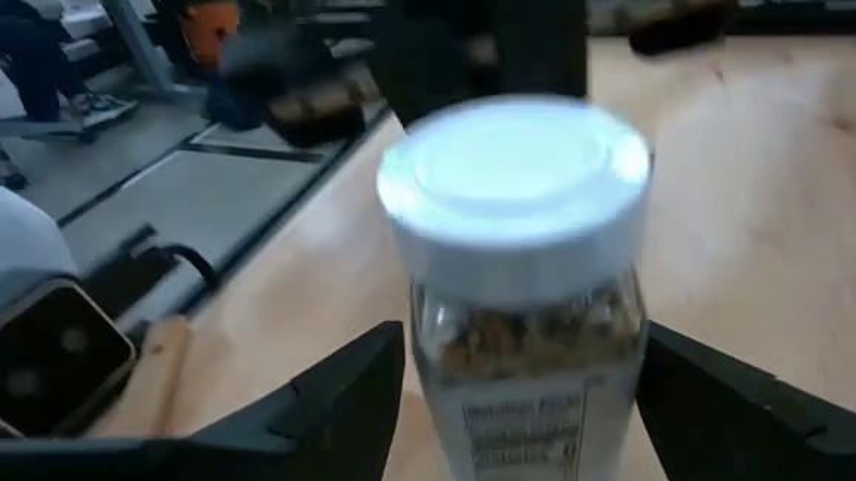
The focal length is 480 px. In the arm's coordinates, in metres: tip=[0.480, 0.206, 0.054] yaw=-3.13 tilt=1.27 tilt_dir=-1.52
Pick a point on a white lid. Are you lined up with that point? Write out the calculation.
White lid: at (514, 175)
Spot straight below the gripper: (520, 348)
Error right in the picture ≈ 0.002 m
Error up in the picture ≈ -0.010 m (measured in the arm's xy plane; from this camera angle, the point appears above the landing spot)
Picture right, in the arm's axes = (cos(yaw), sin(yaw)) = (cos(-3.13), sin(-3.13)) = (-1.000, -0.012)
Picture up, in the arm's axes = (-sin(yaw), cos(yaw)) = (0.012, -1.000)
Move = error right · picture right + error up · picture up = 0.002 · (-1.000, -0.012) + (-0.010) · (0.012, -1.000) = (-0.002, 0.010) m
New position = tip + move = (0.480, 0.206) + (-0.002, 0.010) = (0.478, 0.216) m
Distance to move = √((-0.002)² + 0.010²) = 0.010 m
Lined up (within 0.02 m)? 0.010 < 0.02, so yes
